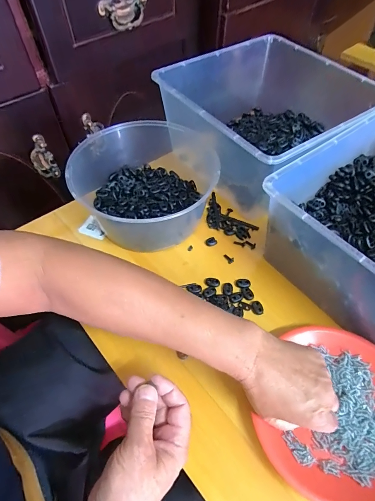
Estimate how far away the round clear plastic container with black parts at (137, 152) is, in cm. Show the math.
Edges: (64, 178), (219, 178)
True size ≈ 25.9 cm
Apparent size = 219 - 64 = 155 px
Focal length ≈ 290 px
Depth = focal length * true size / apparent size = 290 * 25.9 / 155 = 48.5 cm
